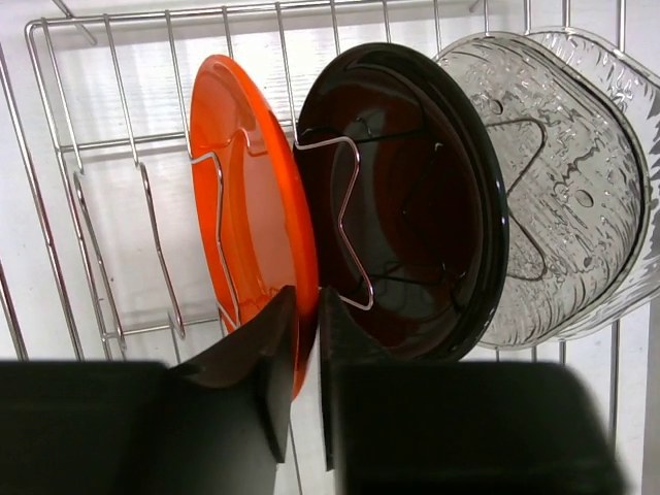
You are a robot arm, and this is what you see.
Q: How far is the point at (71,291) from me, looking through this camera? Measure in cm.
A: 25 cm
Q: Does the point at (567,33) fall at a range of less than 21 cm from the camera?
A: yes
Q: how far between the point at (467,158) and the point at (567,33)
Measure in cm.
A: 8 cm
